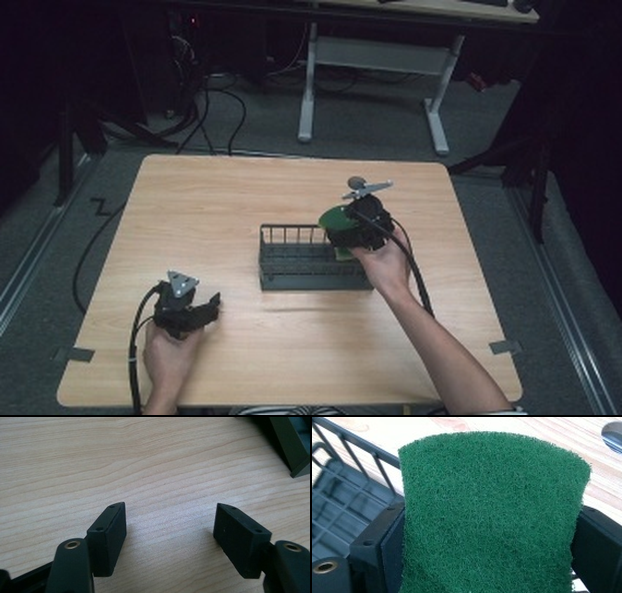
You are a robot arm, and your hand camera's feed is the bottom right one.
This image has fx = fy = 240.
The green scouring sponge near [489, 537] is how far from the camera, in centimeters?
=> Looks like 8.1 centimeters.
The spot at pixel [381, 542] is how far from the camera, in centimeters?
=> Looks like 7.1 centimeters.
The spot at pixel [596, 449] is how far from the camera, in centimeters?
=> Looks like 27.1 centimeters.
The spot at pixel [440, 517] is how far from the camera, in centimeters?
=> Looks like 8.2 centimeters.
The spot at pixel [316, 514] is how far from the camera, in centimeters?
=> Looks like 19.7 centimeters.
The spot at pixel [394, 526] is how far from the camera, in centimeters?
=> Looks like 8.0 centimeters.
